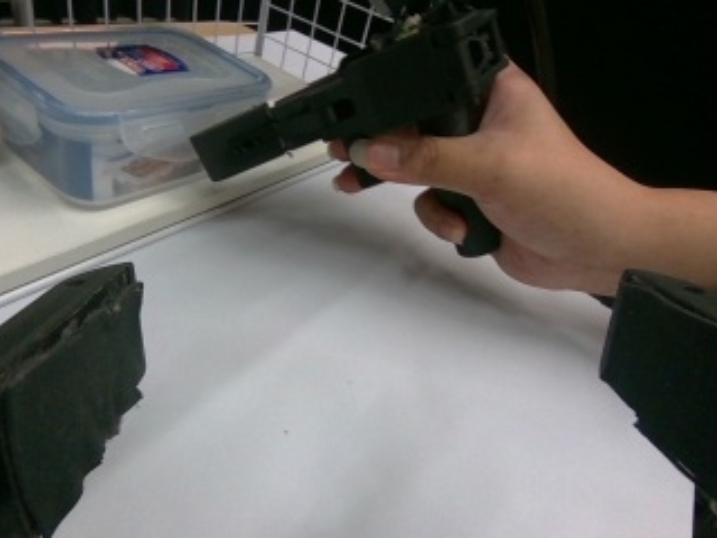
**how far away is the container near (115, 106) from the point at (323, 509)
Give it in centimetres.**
Just about 17.7 centimetres.

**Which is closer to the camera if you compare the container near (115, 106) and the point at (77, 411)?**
The point at (77, 411), I think.

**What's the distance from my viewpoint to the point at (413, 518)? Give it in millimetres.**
Depth: 168 millimetres.

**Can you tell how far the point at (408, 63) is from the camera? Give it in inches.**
Approximately 7.3 inches.

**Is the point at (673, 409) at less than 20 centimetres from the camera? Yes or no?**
Yes.

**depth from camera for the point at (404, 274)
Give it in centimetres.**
The camera is 27.8 centimetres from the point at (404, 274).

